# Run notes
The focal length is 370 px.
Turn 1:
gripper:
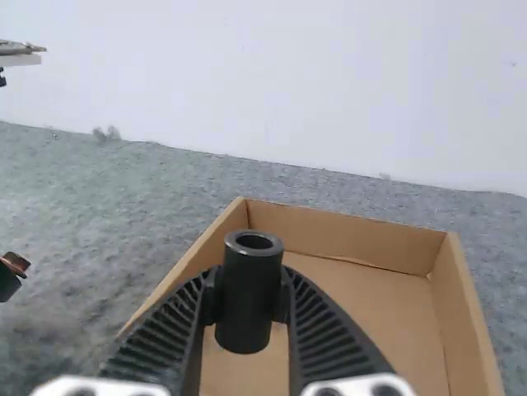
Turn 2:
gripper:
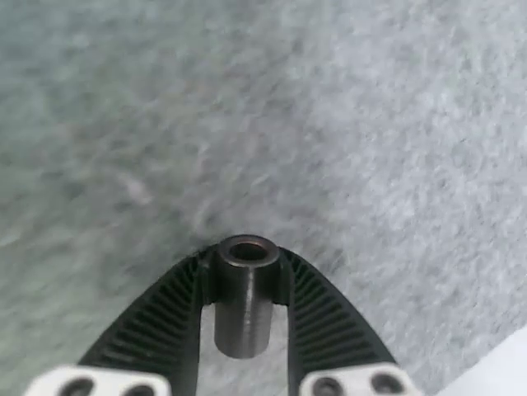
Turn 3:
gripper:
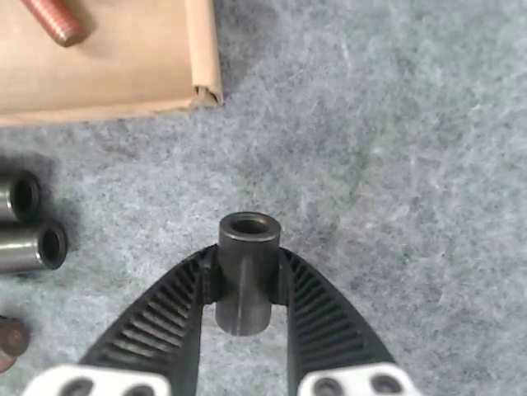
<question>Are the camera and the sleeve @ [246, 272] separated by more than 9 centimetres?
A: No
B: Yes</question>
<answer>B</answer>
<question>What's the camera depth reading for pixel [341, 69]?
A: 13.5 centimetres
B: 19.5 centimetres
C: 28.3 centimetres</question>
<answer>A</answer>
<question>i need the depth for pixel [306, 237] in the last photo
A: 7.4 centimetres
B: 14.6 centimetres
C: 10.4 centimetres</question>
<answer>B</answer>
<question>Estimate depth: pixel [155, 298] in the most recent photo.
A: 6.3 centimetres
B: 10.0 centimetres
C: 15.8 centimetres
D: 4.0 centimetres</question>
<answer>B</answer>
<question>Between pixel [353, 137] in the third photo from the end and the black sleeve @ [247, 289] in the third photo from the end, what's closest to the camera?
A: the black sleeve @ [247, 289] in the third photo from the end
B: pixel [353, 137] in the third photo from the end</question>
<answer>A</answer>
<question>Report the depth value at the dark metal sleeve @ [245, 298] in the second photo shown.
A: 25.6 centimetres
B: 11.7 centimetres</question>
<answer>B</answer>
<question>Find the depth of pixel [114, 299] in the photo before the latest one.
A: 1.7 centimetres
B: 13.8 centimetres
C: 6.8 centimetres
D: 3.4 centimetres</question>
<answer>B</answer>
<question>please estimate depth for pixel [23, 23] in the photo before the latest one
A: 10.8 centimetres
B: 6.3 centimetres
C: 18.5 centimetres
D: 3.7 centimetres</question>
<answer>A</answer>
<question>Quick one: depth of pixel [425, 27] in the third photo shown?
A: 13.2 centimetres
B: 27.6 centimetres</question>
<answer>A</answer>
